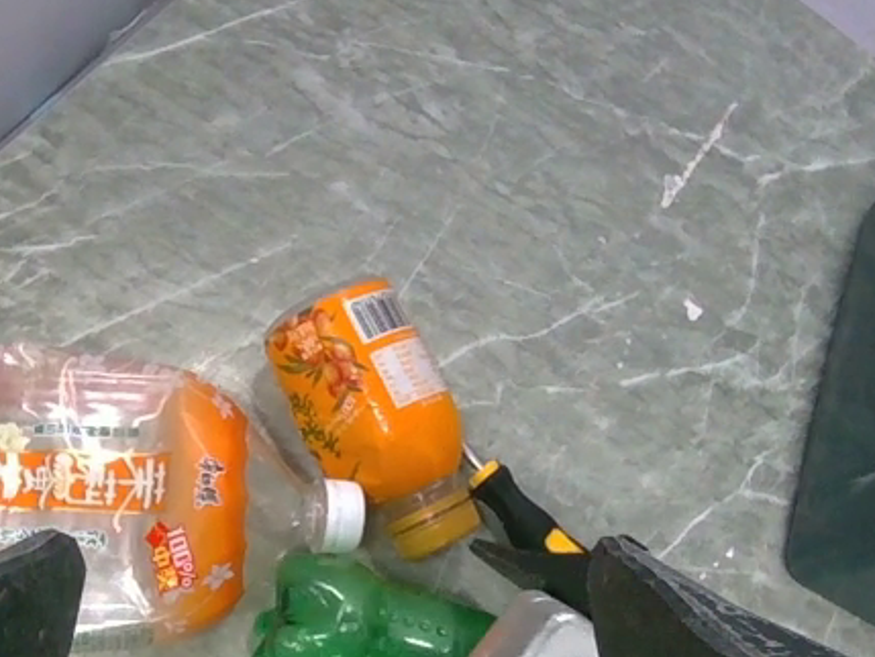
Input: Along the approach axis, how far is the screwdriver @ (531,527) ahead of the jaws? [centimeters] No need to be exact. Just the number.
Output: 14
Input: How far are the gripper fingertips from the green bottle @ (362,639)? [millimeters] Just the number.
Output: 192
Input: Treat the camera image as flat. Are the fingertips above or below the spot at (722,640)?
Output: above
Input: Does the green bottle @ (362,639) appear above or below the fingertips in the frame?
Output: below
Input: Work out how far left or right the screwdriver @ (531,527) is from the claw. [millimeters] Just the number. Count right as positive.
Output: 78
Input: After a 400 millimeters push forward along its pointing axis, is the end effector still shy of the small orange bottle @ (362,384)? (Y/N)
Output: N
